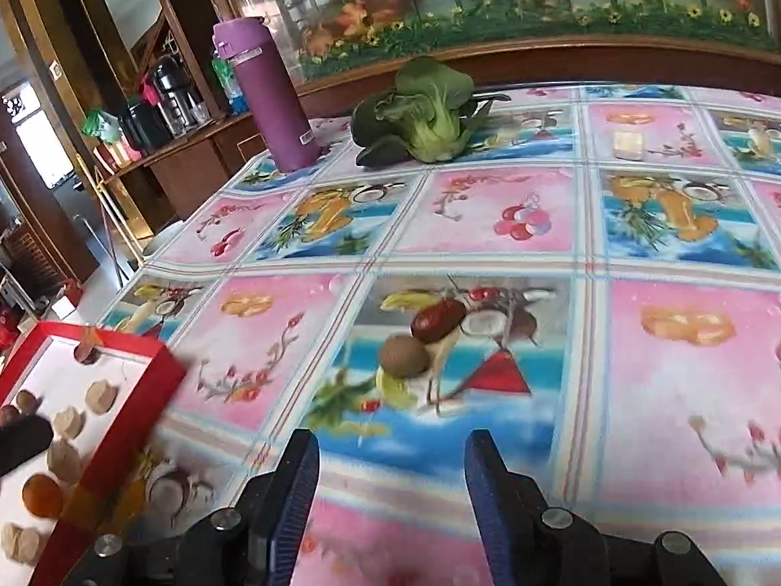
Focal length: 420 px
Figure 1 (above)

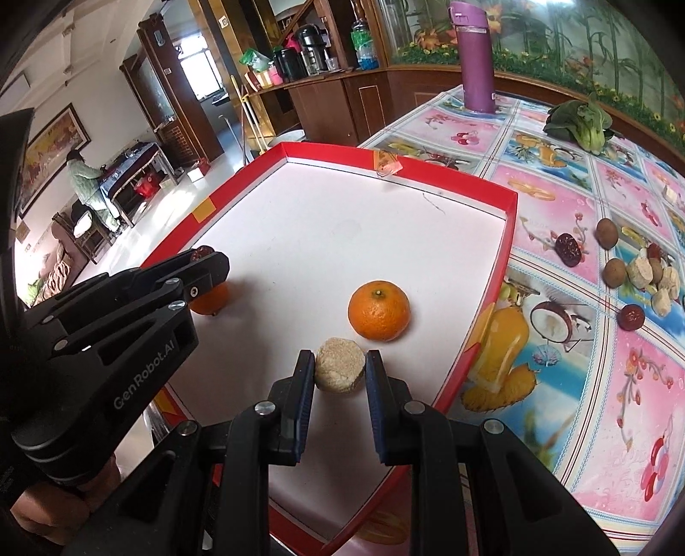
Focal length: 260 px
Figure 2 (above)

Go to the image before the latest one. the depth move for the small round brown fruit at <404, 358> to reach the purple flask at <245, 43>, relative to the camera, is farther
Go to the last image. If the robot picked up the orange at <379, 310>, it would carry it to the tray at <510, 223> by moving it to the right in the frame.
